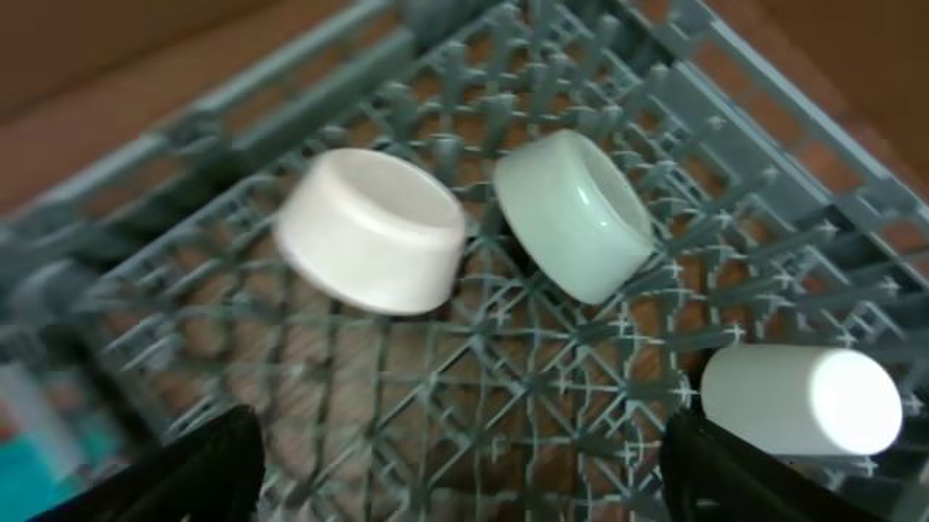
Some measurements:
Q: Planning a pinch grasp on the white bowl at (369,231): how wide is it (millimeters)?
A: 105 millimeters, roughly.
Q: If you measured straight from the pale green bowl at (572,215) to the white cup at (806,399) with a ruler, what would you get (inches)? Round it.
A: roughly 6 inches
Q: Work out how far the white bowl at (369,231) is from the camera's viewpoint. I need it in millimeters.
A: It's 249 millimeters away.
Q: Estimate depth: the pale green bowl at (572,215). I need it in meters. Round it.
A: The depth is 0.26 meters.
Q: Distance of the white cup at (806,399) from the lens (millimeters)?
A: I'd say 256 millimeters.
